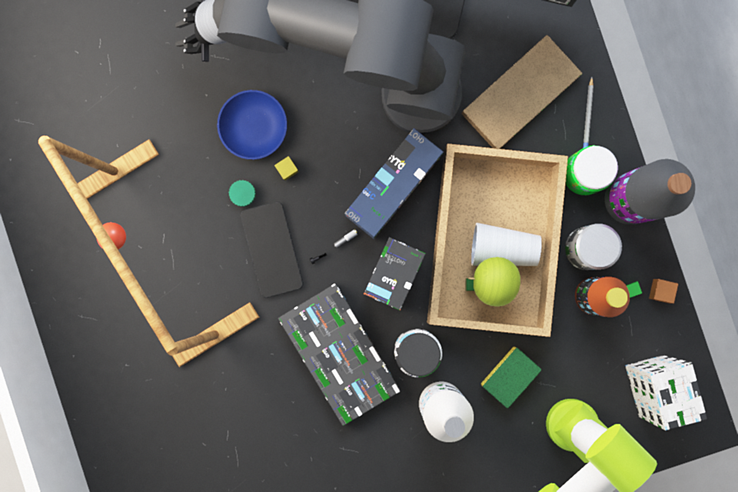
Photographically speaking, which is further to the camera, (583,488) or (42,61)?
(42,61)

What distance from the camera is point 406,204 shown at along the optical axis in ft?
6.235

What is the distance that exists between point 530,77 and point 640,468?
0.713 meters

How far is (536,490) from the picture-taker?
1885mm

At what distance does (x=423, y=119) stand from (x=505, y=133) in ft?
0.465

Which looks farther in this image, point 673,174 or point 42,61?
point 42,61

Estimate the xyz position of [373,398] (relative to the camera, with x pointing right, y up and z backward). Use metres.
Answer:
(0.007, -0.257, -1.858)

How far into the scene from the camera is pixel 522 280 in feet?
6.211

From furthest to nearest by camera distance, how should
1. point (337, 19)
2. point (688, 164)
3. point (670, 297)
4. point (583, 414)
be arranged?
point (688, 164), point (670, 297), point (583, 414), point (337, 19)

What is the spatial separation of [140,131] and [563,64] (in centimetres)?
73.6

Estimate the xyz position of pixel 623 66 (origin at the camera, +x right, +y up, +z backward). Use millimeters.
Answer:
(600, 424, -2605)

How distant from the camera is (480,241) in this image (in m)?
1.824

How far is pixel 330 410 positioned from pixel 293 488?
0.148 m

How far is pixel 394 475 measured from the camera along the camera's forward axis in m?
1.886

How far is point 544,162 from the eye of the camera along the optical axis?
6.056 ft

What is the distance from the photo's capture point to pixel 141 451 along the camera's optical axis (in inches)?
74.32

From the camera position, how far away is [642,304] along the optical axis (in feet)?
6.216
